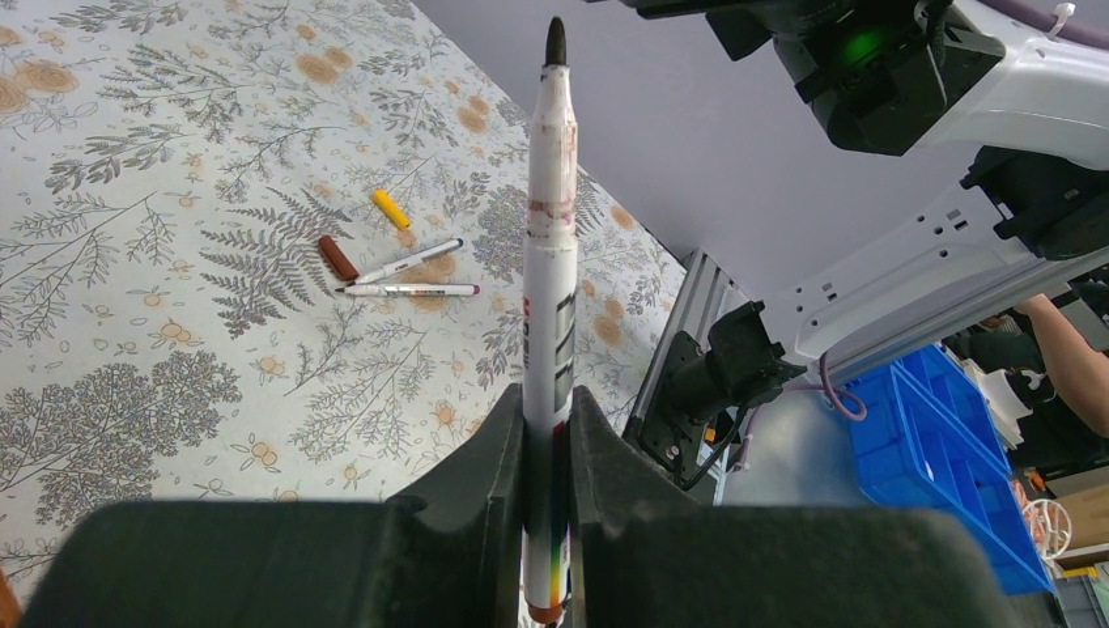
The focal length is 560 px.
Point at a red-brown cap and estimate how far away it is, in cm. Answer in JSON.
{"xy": [339, 257], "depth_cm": 44.9}
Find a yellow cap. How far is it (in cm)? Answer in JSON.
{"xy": [390, 209], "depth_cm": 51.3}
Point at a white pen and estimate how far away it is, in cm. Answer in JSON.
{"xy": [551, 249], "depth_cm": 9.7}
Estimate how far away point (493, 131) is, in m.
0.697
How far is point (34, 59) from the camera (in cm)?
39.2
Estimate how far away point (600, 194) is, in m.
0.773
